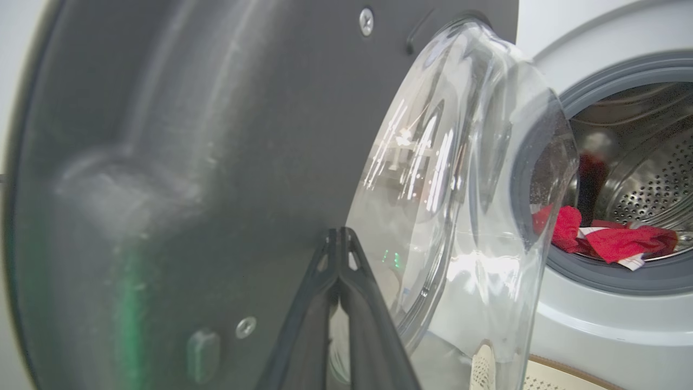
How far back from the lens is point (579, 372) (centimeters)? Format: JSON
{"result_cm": 41.8}
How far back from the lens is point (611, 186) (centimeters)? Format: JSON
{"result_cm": 56.2}
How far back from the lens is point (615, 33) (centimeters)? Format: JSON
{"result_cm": 28.1}
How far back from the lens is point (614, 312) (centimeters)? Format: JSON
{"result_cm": 38.5}
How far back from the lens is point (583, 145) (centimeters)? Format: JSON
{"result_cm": 56.3}
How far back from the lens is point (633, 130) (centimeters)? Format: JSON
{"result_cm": 50.2}
